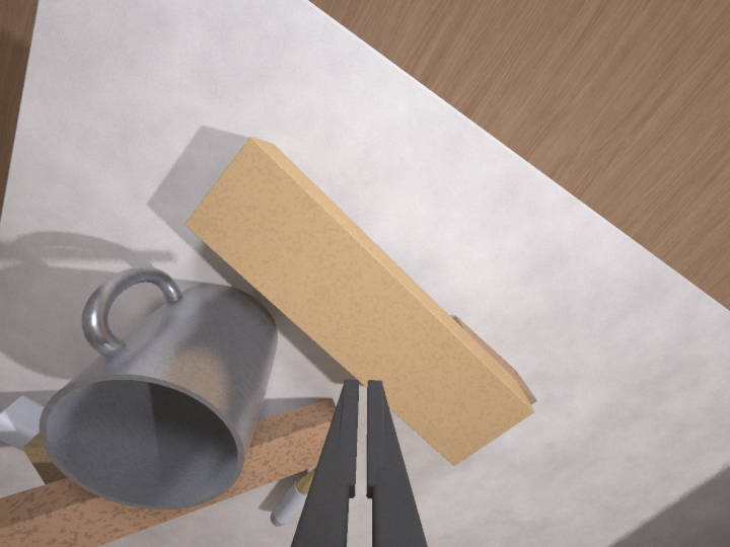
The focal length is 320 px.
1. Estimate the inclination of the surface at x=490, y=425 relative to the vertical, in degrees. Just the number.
79
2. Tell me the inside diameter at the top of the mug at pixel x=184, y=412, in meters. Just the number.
0.093
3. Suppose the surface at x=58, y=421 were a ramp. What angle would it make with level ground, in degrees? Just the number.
90
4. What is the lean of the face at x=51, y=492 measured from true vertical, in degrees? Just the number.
0
